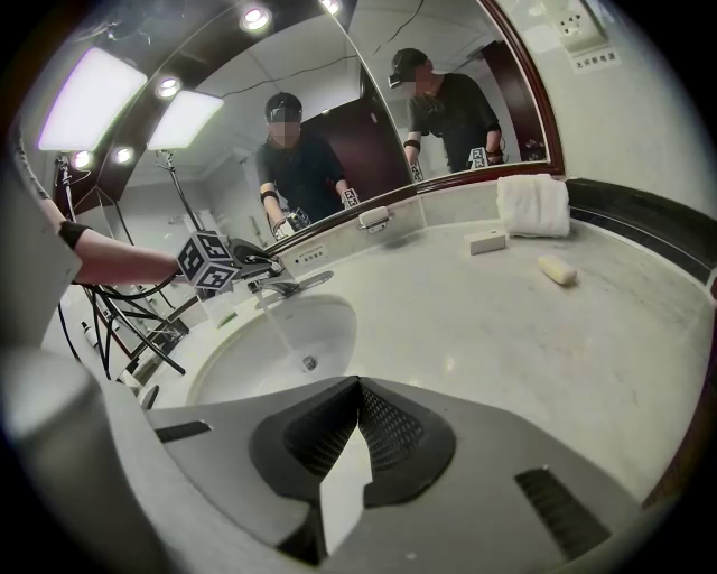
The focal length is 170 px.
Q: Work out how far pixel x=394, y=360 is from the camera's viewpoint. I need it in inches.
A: approx. 6.6 inches
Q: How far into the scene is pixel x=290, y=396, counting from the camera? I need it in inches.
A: approx. 2.9 inches
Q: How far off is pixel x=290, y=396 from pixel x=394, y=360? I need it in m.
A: approx. 0.119 metres
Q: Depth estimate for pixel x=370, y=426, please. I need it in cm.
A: approx. 8.5 centimetres
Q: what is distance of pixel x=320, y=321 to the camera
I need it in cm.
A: approx. 42.5 centimetres
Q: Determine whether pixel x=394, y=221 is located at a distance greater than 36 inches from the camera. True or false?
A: false
